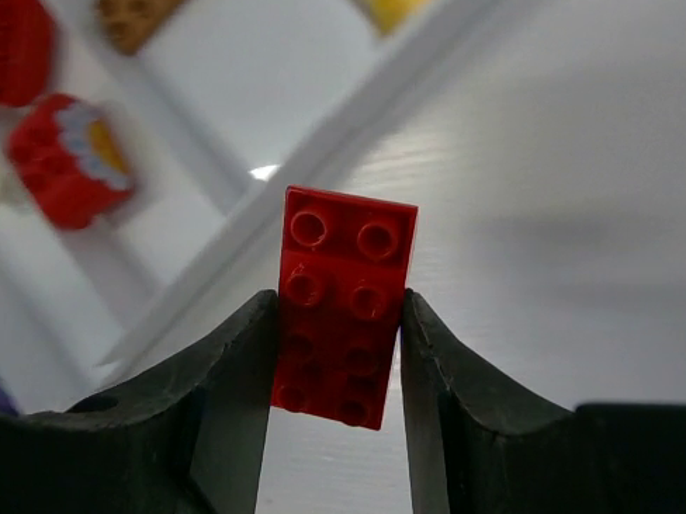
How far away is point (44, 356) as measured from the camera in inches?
12.81

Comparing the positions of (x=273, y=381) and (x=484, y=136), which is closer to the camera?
(x=273, y=381)

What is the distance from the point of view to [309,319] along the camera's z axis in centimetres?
14.1

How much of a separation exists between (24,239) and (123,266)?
0.08m

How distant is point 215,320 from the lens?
11.42 inches

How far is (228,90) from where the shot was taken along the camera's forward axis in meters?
0.27

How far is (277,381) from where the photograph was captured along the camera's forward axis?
14.7cm

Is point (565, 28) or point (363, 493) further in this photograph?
point (363, 493)

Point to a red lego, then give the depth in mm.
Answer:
(340,311), 140 mm

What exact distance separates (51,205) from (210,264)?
8.5 cm

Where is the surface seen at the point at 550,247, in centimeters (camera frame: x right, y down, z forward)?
(8.5, -0.4, 22.5)

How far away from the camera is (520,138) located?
224 millimetres

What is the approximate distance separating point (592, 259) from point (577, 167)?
37mm

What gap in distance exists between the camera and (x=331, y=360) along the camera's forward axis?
145 millimetres

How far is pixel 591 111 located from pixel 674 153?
3.5 centimetres

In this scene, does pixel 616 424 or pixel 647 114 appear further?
pixel 647 114

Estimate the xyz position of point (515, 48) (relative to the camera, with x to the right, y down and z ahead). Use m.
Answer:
(0.071, -0.086, 0.221)

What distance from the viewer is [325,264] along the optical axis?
0.14 meters
